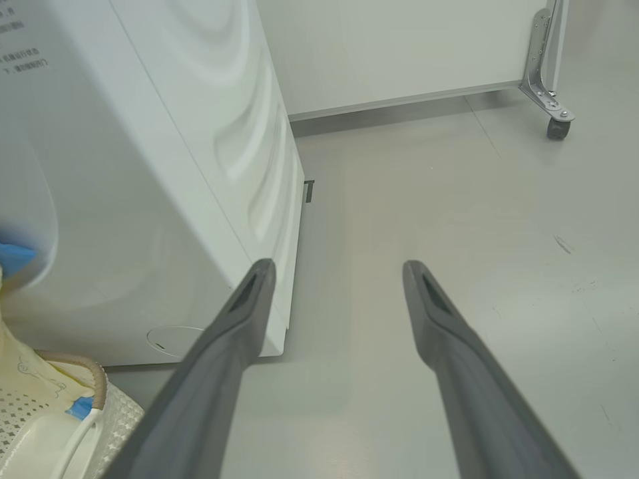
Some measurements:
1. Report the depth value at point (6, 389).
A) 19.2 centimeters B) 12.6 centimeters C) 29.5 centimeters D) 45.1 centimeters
D)
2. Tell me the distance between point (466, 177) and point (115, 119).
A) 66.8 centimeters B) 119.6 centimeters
A)
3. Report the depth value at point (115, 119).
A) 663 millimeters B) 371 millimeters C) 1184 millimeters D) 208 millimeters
D)
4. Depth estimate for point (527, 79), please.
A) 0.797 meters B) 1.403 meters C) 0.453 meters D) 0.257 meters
A)
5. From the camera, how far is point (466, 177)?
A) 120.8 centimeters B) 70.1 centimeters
B)
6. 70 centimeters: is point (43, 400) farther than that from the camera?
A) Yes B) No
B)
